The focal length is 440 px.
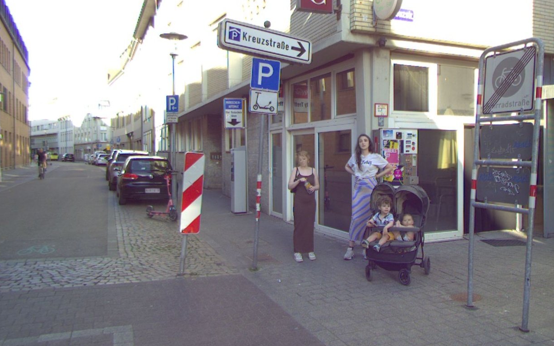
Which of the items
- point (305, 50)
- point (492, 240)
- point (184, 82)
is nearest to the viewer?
point (305, 50)

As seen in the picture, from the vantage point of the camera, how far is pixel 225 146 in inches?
626

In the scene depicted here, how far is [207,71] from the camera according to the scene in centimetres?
1541

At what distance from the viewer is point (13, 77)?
48.2 meters

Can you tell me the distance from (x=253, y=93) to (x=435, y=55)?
345 centimetres

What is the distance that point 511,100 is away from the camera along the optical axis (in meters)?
4.10

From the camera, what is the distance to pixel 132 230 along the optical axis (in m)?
9.00

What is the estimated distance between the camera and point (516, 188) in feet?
26.9

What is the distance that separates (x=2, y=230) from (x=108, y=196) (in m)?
6.48

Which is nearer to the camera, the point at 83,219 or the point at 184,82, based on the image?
the point at 83,219

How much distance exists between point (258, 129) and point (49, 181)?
1455 cm

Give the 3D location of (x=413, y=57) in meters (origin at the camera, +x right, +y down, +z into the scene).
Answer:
(2.31, -1.87, 7.30)

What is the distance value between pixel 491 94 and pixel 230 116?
8.05 m

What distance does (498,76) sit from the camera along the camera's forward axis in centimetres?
424

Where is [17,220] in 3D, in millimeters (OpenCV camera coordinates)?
(-5566, 968, 10034)

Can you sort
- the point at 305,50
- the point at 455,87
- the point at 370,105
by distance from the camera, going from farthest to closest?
the point at 370,105
the point at 305,50
the point at 455,87

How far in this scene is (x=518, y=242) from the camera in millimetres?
7070

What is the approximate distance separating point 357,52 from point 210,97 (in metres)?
7.99

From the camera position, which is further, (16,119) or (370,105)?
(16,119)

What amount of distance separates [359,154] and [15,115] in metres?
52.9

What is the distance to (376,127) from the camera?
260 inches

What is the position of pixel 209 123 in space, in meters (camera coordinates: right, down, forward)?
(-2.82, -2.01, 18.99)
